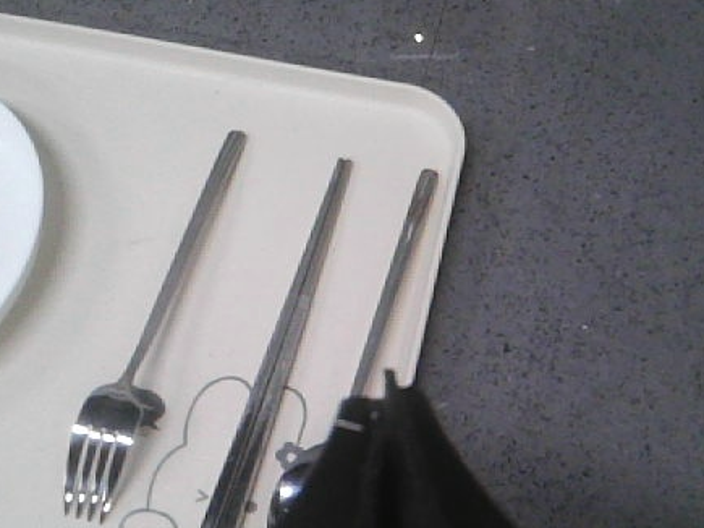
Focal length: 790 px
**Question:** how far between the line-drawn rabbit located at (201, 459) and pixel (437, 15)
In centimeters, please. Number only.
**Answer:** 25.8

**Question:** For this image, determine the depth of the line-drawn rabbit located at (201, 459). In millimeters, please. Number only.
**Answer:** 321

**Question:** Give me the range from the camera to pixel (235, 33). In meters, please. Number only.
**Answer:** 0.424

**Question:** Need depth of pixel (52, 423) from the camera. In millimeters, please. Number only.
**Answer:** 330

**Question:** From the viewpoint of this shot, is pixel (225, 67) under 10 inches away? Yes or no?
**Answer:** no

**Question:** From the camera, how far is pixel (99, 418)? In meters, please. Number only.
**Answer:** 0.319

